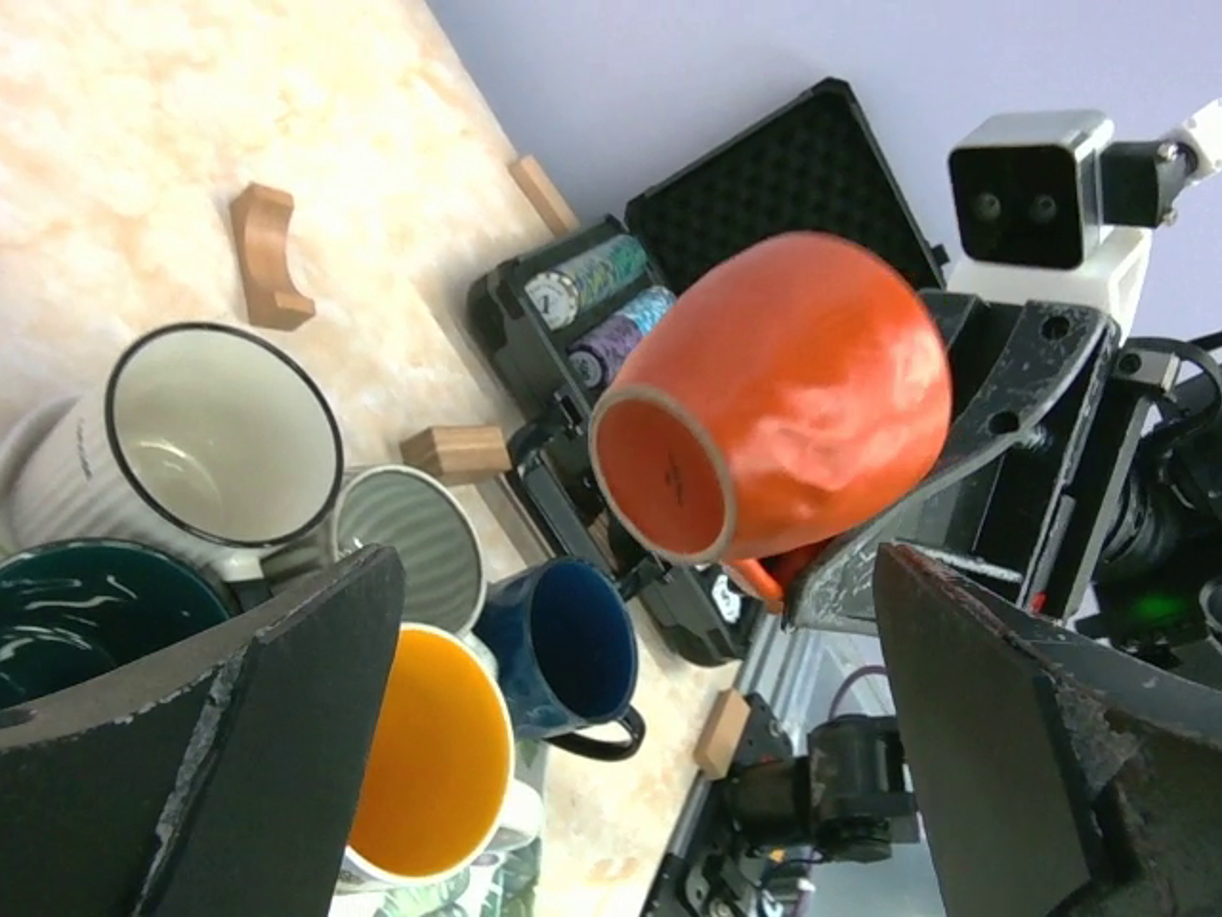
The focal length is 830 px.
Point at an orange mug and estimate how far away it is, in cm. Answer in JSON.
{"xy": [776, 402], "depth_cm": 14.7}
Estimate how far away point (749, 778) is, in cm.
61.3
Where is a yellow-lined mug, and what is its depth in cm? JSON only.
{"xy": [451, 810], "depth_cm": 30.5}
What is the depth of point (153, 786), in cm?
7.2
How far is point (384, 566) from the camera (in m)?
0.138
